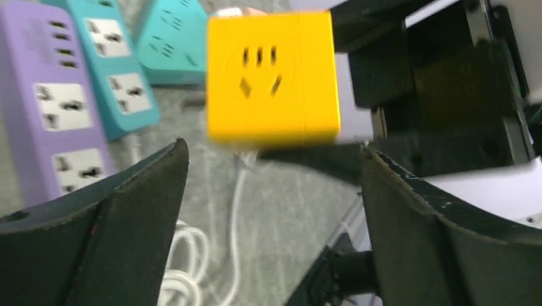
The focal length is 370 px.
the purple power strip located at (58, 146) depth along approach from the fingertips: 5.1 centimetres
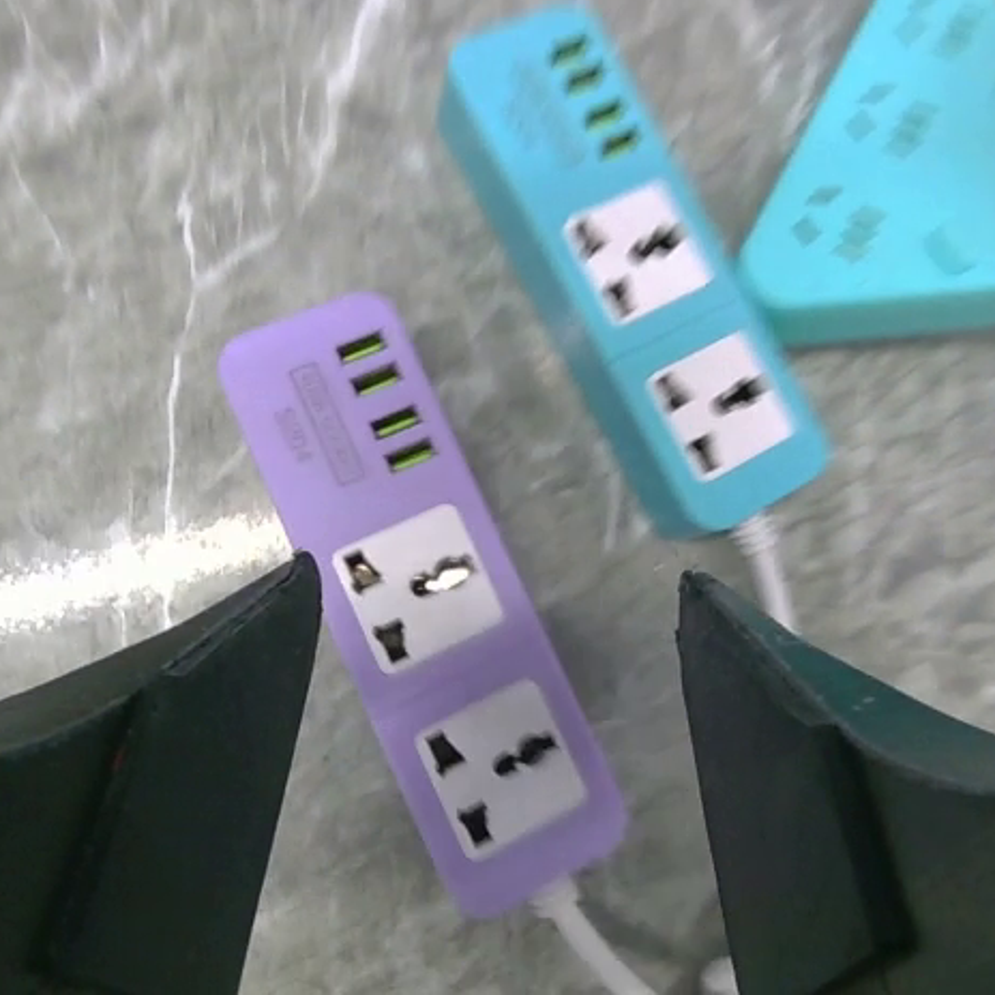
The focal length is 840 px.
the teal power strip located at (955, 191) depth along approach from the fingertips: 15.1 centimetres
